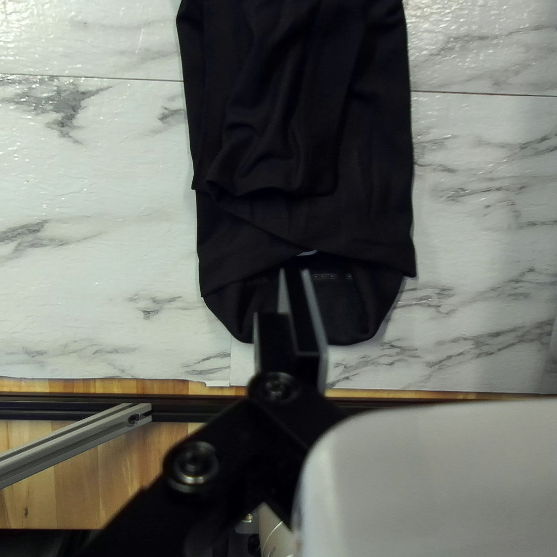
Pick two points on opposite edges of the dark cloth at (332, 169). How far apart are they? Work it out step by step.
Physical size ~ 18.6 cm
Opposite edges: (194, 175), (412, 166)
Apparent size = sqrt((412 - 194)**2 + (175 - 166)**2) = 218 px
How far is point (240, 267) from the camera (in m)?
0.46
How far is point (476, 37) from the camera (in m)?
0.45
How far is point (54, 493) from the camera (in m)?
0.56
